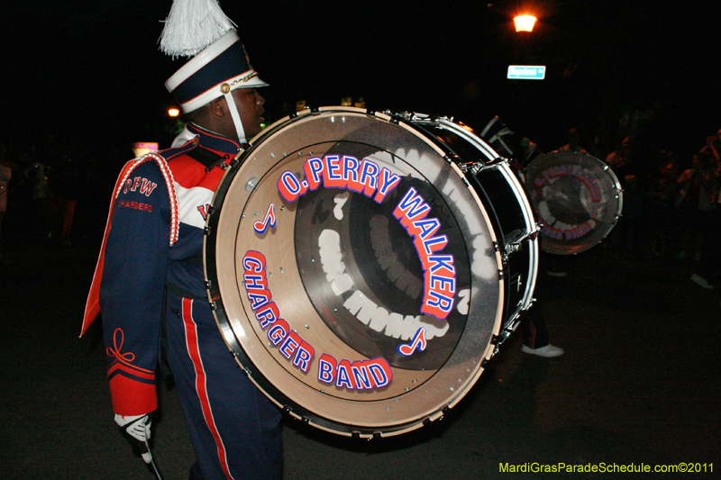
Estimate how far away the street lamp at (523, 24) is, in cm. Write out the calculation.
Opposite edges: (513, 19), (536, 19)
Actual size ≈ 35.2 cm
Size in pixels = 536 − 513 = 23 px
Focal length ≈ 530 px
Distance = focal length × actual size / size in pixels = 530 × 35.2 / 23 = 811.1 cm
